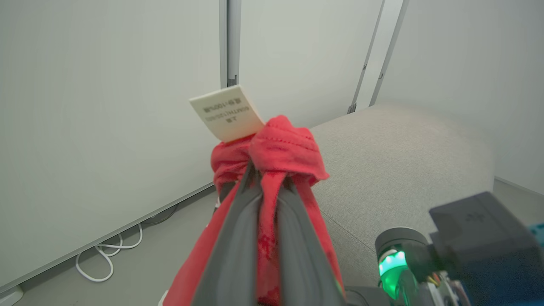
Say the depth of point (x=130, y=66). 0.491 meters
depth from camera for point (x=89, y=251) 0.638 meters
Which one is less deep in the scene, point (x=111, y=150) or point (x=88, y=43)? point (x=88, y=43)
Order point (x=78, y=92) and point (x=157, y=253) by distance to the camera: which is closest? point (x=78, y=92)
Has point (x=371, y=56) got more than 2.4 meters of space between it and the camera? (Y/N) N
